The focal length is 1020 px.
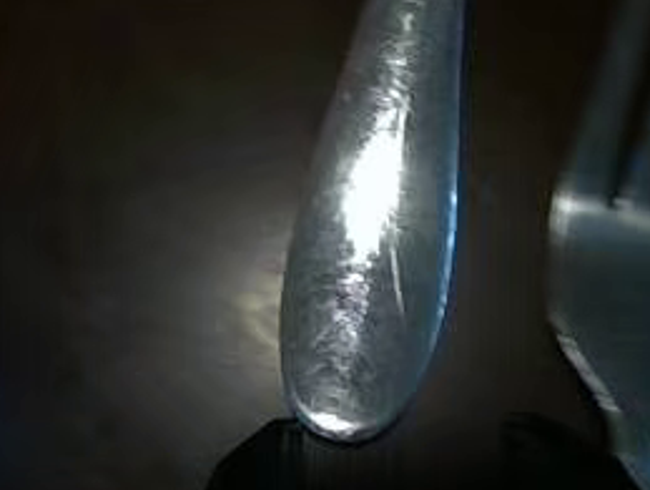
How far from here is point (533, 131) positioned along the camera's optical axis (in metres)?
0.114

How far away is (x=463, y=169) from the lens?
11.4 cm

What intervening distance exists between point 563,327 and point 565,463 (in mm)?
26

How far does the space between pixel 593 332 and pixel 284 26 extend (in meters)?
0.050

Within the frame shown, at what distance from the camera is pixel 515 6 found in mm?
117

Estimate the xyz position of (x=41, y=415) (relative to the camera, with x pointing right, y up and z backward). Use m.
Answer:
(-0.032, -0.019, -0.113)

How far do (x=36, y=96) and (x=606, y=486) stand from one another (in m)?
0.078

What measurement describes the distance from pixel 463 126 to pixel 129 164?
0.039 meters

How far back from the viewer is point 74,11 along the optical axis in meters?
0.123

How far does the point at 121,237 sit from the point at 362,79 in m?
0.033

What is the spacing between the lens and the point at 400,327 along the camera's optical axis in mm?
108

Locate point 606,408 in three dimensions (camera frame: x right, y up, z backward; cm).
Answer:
(3.0, -1.7, -10.8)

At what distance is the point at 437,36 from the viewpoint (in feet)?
0.373

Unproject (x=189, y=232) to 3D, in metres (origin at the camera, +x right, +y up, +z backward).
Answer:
(-0.016, 0.001, -0.117)

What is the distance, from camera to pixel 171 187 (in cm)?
11.9

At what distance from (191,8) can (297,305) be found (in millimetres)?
39

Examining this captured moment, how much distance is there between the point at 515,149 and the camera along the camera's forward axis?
0.114 metres

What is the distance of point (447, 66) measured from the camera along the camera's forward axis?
11.3 cm
